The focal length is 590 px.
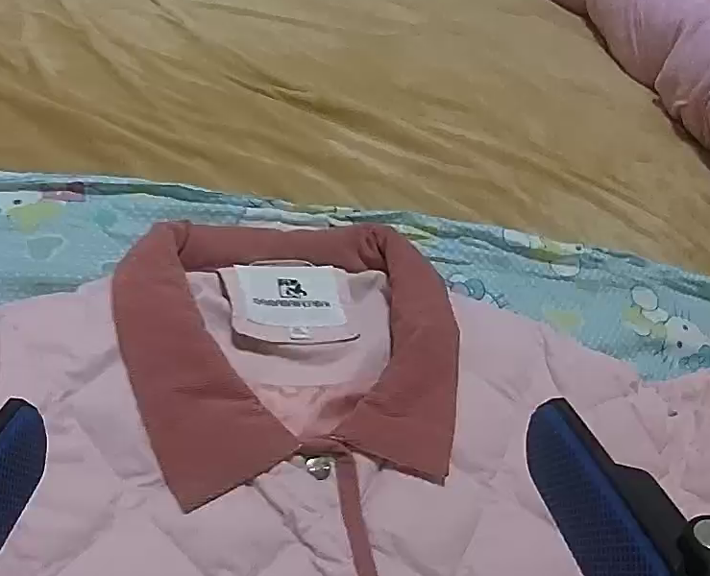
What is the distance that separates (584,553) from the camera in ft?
0.292

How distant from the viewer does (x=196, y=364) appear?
342 millimetres

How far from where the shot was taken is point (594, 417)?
41.0 cm

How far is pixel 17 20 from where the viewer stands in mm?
596

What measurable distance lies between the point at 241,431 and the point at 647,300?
1.414ft

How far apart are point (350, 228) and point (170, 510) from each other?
0.253m

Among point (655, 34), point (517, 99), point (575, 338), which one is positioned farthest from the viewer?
point (655, 34)

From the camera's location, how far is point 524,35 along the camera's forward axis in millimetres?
965

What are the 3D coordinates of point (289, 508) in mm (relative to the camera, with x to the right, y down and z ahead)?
(-35, 127, 322)

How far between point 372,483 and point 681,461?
24.7cm

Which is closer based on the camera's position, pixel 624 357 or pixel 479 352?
pixel 479 352

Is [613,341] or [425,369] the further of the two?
[613,341]

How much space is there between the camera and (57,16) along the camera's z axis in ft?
2.032

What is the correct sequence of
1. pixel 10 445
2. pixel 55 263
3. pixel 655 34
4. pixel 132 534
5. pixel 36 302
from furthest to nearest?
pixel 655 34 > pixel 55 263 > pixel 36 302 > pixel 132 534 > pixel 10 445

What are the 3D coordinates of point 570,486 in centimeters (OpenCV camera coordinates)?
(3.9, 3.6, 9.8)

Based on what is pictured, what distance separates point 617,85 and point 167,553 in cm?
100.2

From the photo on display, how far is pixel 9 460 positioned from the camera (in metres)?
0.088

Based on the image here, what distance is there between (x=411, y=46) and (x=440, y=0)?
25.3cm

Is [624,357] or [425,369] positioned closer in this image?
[425,369]

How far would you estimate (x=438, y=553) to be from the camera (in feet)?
1.076

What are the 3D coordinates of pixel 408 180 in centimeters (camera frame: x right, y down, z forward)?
(5.4, -10.5, 57.3)

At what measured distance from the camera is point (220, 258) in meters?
0.418

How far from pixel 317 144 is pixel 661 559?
53.9 centimetres
